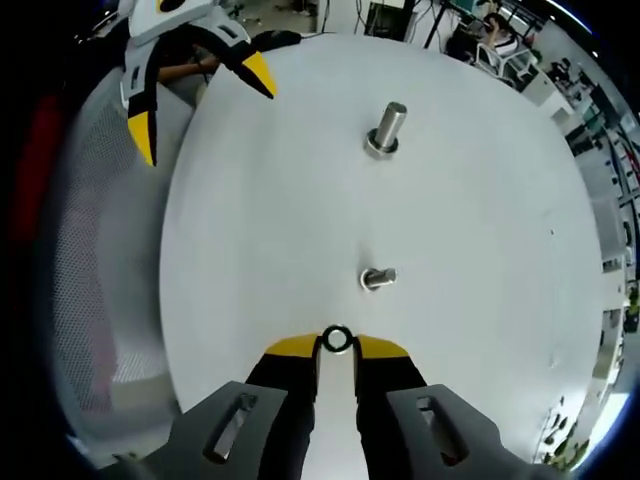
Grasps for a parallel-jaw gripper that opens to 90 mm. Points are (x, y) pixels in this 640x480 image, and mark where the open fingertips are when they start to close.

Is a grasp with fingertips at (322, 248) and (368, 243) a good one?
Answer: No

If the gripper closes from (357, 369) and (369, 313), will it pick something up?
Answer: No

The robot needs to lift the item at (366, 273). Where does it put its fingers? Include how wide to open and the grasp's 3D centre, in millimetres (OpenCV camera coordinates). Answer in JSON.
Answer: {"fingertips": [[377, 263], [378, 293]], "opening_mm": 23, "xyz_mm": [39, 26, 157]}

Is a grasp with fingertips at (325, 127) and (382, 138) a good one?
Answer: No

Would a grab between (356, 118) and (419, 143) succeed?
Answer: Yes

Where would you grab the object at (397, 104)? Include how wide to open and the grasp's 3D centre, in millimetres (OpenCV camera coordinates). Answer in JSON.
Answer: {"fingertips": [[368, 123], [406, 140]], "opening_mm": 41, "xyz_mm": [59, -109, 180]}

